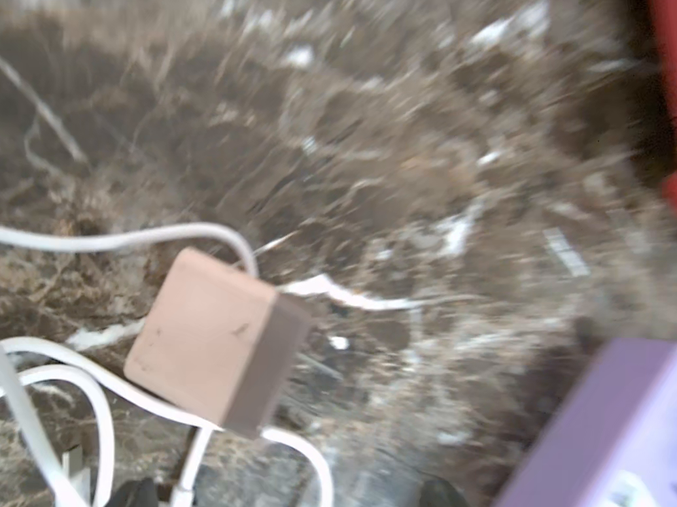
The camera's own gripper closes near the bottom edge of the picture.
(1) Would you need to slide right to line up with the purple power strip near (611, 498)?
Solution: yep
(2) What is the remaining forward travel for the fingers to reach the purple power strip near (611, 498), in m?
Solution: 0.043m
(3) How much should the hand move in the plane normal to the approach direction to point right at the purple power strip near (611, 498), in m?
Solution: right 0.120m and down 0.059m
